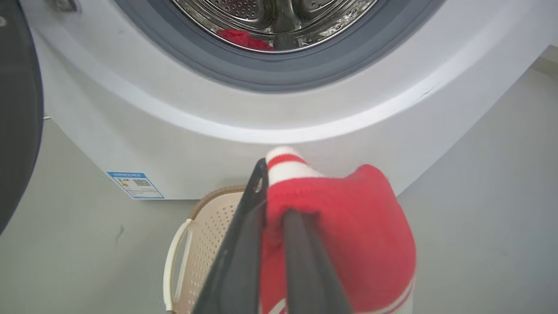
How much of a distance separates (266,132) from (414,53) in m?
0.212

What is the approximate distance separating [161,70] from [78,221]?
0.453 meters

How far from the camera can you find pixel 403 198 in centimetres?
53.3

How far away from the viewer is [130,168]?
37.7 cm

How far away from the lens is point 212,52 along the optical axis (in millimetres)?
252

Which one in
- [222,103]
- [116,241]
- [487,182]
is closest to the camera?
[222,103]

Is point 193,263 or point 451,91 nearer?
point 451,91

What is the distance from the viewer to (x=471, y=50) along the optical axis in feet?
0.739

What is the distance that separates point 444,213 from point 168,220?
0.655 metres

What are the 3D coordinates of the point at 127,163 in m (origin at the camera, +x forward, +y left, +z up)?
(0.364, 0.256, -0.021)

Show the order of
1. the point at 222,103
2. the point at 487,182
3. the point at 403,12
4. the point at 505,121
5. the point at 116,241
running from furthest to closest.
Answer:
the point at 505,121, the point at 487,182, the point at 116,241, the point at 222,103, the point at 403,12

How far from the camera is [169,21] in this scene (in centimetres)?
22.6

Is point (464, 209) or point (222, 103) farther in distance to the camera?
point (464, 209)

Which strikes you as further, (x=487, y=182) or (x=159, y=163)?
(x=487, y=182)

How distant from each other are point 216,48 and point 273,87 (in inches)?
3.48

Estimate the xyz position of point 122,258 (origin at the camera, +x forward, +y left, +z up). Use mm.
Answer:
(425, 315, -219)

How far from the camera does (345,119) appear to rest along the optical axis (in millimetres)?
313

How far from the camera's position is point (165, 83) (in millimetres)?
266

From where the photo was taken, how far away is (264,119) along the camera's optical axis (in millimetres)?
315

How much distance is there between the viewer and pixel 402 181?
43.3 centimetres

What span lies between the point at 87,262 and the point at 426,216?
2.467 ft

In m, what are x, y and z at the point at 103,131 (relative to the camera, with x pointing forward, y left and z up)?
(0.303, 0.251, 0.028)

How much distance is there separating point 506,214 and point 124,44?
85.2 centimetres
